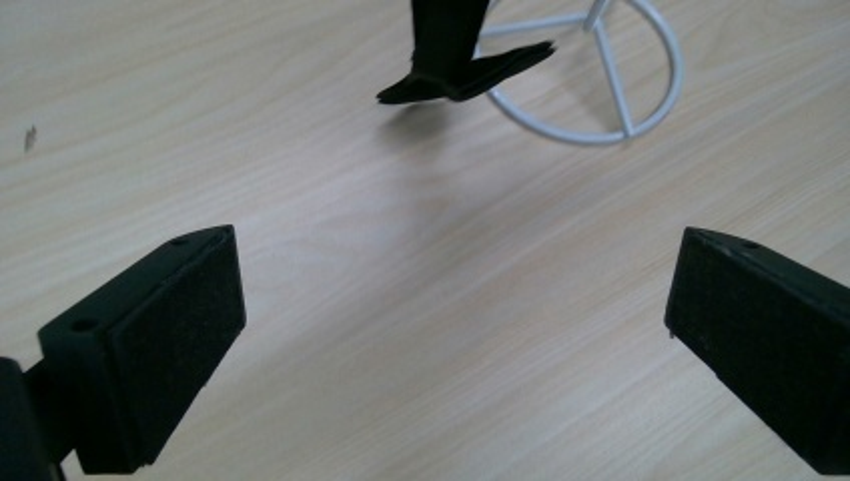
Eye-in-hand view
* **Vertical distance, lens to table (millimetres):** 225
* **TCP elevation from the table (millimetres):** 120
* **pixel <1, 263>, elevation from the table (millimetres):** 0
